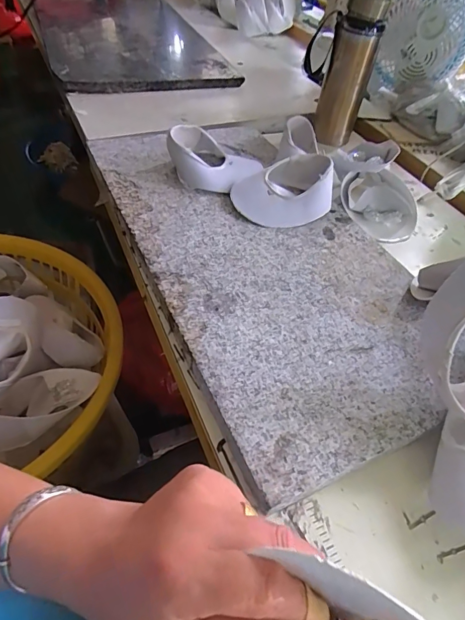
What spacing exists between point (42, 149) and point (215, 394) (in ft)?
5.908

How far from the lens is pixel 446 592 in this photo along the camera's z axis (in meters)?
0.292

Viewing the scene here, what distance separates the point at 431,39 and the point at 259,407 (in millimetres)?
833

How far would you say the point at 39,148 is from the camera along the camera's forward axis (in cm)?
175.7

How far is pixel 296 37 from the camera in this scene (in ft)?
4.001

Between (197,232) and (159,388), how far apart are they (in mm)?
497

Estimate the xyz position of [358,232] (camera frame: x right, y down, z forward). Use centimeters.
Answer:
(17.1, -10.4, 54.4)

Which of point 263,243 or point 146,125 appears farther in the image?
point 146,125

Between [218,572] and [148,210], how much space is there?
0.447 m

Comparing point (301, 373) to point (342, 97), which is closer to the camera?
point (301, 373)

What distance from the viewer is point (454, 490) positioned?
314 mm

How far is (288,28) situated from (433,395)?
1219 millimetres

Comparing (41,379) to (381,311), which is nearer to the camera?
(381,311)

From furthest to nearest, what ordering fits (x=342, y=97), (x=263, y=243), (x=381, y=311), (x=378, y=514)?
(x=342, y=97) → (x=263, y=243) → (x=381, y=311) → (x=378, y=514)

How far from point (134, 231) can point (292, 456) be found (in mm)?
328

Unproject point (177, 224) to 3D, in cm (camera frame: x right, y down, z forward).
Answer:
(-7.0, -11.0, 52.1)

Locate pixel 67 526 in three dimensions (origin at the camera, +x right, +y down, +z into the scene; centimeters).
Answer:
(-9.4, 12.3, 22.8)

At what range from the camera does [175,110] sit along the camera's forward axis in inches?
30.96

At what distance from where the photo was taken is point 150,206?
0.536 meters

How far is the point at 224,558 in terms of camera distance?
0.560ft

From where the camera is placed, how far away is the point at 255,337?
1.327 feet

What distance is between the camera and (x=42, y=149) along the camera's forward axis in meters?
1.773

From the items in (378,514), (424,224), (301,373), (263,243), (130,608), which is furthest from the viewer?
(424,224)
